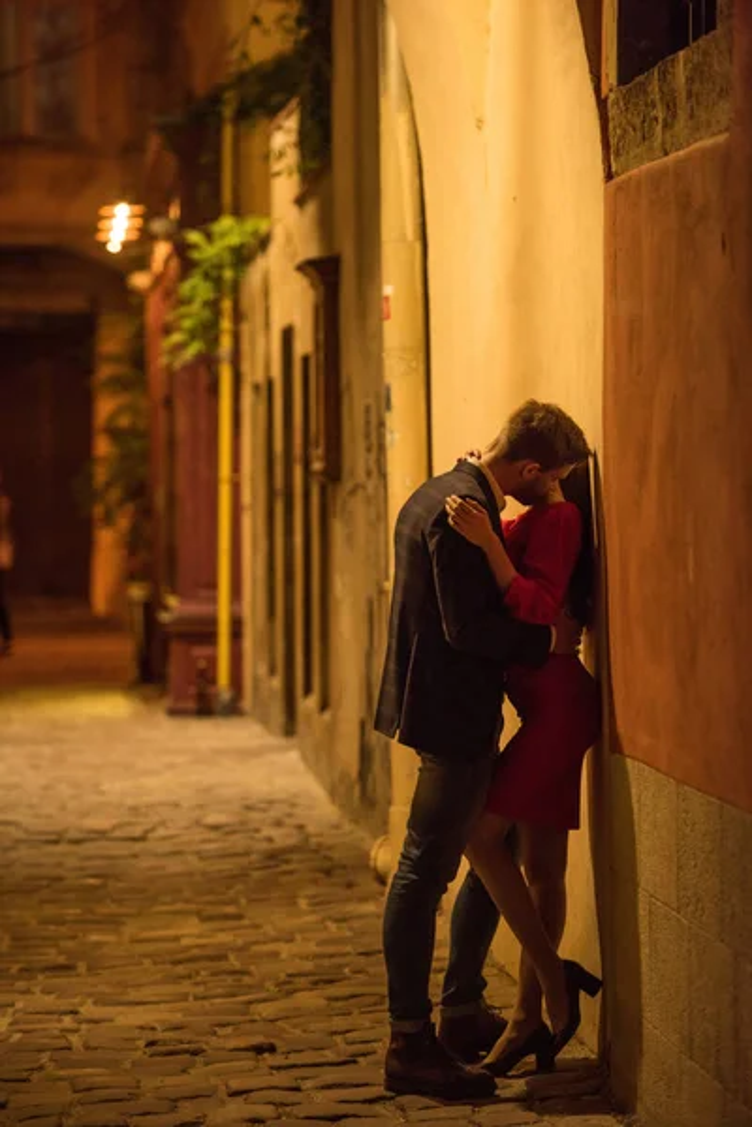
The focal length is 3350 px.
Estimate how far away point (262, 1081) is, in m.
9.856
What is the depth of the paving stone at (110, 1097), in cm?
966.7
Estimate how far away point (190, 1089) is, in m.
9.759
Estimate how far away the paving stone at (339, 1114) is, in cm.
936.7
